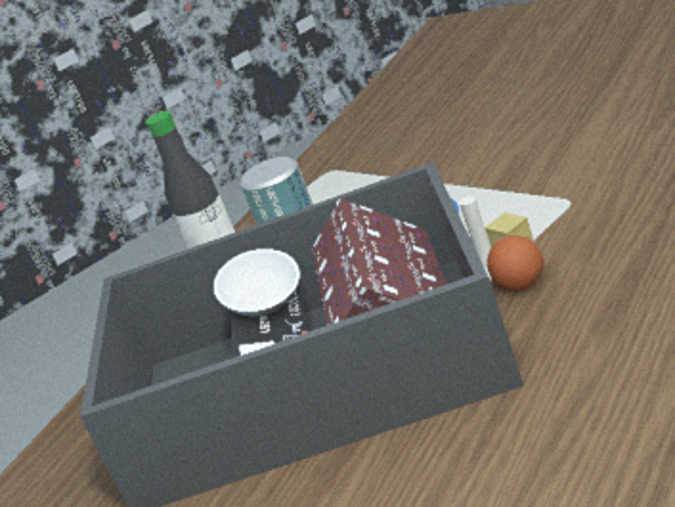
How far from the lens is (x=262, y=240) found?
1215 millimetres

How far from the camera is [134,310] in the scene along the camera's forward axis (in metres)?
1.238

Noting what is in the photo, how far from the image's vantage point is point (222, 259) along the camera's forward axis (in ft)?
4.004

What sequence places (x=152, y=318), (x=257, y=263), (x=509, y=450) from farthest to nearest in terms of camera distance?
(x=152, y=318) > (x=257, y=263) > (x=509, y=450)

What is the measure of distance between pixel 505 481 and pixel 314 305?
15.11 inches

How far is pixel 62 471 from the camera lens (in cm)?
115.4

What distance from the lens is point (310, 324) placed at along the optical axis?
123.6cm

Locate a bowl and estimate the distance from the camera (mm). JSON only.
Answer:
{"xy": [257, 282], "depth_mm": 1159}

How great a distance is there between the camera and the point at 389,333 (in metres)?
0.991

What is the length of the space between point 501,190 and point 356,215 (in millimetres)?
275

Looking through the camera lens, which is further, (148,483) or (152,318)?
(152,318)

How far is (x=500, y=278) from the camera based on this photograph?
114.2 centimetres

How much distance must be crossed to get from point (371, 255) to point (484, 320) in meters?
0.146

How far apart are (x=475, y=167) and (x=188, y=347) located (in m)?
0.439

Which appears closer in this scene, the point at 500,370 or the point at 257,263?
the point at 500,370

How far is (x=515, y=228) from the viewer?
1212 millimetres

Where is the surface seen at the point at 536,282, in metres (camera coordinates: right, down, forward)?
(0.200, 0.029, 1.152)

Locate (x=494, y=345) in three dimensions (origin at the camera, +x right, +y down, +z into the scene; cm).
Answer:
(13.8, 8.1, 100.8)

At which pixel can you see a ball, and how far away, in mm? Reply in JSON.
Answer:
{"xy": [515, 263], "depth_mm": 1130}

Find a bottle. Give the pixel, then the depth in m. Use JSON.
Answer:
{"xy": [188, 186], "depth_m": 1.299}
